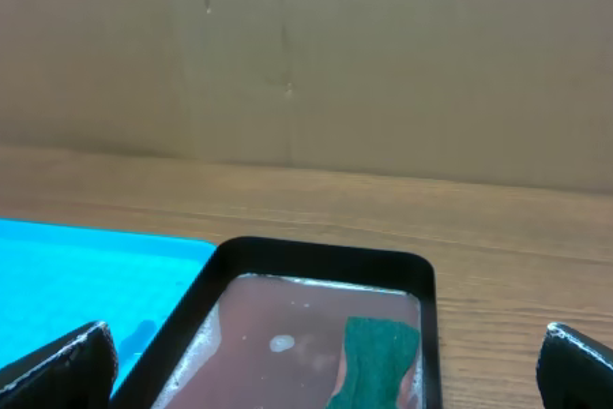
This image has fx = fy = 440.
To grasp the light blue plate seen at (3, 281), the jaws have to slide left.
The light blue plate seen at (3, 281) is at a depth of 0.406m.
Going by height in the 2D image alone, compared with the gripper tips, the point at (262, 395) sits lower.
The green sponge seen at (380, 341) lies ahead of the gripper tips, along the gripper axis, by 0.187m.
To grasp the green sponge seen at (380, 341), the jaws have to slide right.
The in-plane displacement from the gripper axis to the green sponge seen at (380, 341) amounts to 0.042m to the right and 0.180m down.
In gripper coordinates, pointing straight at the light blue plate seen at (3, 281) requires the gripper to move down.
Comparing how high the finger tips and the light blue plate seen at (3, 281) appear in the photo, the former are lower.
